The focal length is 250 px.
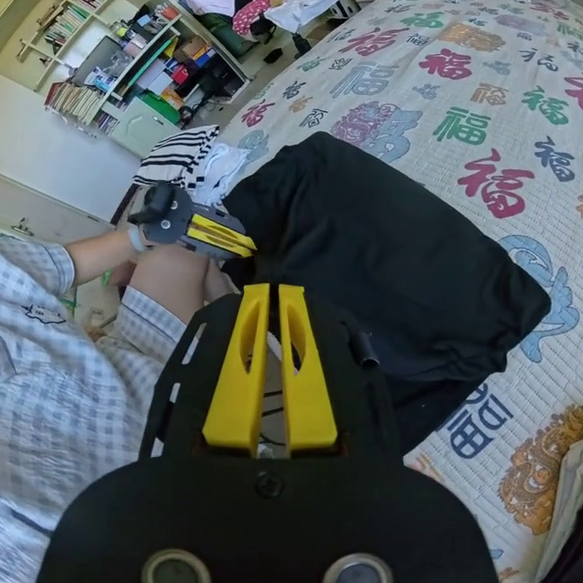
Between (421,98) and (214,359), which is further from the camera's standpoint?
(421,98)

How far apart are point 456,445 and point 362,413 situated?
1.109 feet

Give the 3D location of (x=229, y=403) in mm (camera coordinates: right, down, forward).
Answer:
(-18, 32, 66)

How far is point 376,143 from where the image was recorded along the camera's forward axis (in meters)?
0.453

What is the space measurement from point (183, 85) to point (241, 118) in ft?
7.594

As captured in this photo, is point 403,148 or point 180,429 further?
point 403,148

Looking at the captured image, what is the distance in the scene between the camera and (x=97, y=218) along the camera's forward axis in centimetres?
267.1

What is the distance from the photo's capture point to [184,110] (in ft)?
7.528

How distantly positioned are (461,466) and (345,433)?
0.355 m

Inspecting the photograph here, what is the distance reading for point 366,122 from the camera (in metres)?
0.482

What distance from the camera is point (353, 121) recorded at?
50.4cm

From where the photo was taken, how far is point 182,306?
0.585m

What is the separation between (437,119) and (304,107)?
1.267ft

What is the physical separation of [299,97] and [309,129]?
203mm

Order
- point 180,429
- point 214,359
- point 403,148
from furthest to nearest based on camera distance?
1. point 403,148
2. point 214,359
3. point 180,429

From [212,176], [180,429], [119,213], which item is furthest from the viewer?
[119,213]

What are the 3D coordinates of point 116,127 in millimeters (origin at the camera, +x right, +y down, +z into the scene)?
(-1671, -1619, 1731)

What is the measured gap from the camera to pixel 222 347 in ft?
0.271

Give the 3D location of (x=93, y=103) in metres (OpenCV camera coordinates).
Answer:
(-1.786, -1.762, 1.428)

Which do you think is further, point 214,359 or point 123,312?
point 123,312

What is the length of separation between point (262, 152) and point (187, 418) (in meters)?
0.728

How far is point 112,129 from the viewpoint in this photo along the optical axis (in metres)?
1.742

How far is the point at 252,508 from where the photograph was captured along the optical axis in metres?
0.039
